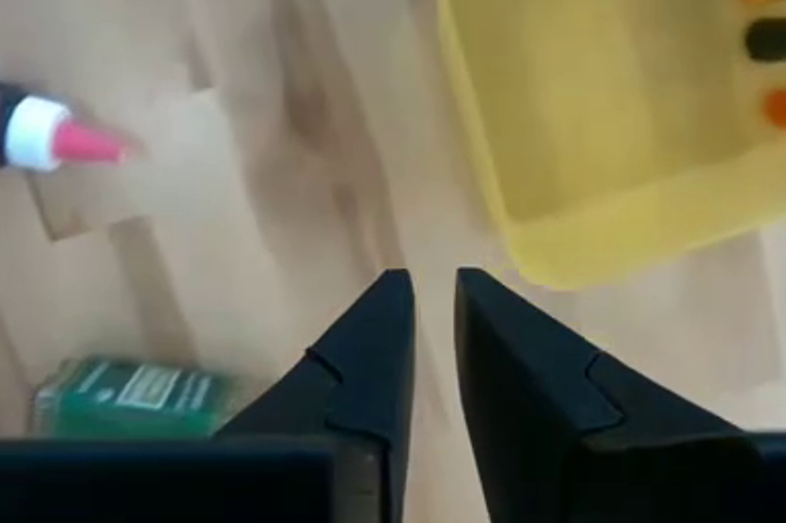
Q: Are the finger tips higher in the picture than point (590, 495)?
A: Yes.
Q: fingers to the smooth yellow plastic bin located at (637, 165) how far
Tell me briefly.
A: Close to 0.220 m.
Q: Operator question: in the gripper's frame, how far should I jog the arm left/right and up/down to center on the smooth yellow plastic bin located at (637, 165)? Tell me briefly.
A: It's 0.103 m to the right and 0.038 m down.
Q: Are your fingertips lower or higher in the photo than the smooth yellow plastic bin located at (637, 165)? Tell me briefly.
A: The fingertips are lower in the photo.
